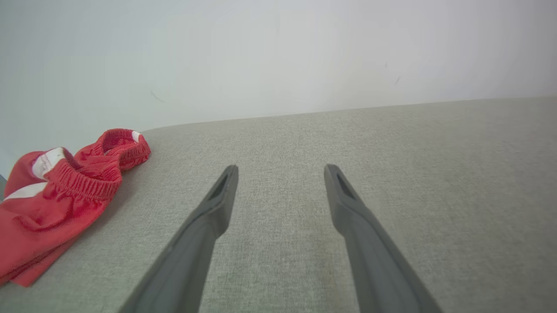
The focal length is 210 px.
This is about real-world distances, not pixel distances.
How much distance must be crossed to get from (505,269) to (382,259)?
5.16 inches

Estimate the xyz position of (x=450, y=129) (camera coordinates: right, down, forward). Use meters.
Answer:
(0.213, -0.047, 0.258)

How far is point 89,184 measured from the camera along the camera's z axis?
0.182 metres

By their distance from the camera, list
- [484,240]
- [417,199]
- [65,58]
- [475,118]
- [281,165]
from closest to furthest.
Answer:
[484,240]
[417,199]
[281,165]
[475,118]
[65,58]

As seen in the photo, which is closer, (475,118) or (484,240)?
(484,240)

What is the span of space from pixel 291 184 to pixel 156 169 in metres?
0.179

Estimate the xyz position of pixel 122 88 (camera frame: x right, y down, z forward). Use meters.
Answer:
(-0.387, -0.195, 0.505)

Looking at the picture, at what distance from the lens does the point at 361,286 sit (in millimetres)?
67

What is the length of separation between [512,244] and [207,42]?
54.8cm

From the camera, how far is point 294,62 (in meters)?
0.466

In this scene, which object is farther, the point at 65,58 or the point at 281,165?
the point at 65,58

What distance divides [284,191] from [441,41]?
19.96 inches

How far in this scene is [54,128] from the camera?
1.860 ft

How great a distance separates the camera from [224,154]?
0.268m

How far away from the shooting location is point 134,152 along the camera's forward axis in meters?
0.267

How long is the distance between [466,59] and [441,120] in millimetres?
309

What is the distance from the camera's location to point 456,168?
0.198 m

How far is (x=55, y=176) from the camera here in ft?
0.578

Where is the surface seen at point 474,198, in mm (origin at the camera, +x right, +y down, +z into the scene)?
(160, 26, 169)

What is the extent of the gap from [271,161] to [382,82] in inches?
15.69

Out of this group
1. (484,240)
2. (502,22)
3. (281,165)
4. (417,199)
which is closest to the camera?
(484,240)

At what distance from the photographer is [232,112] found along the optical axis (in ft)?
1.749
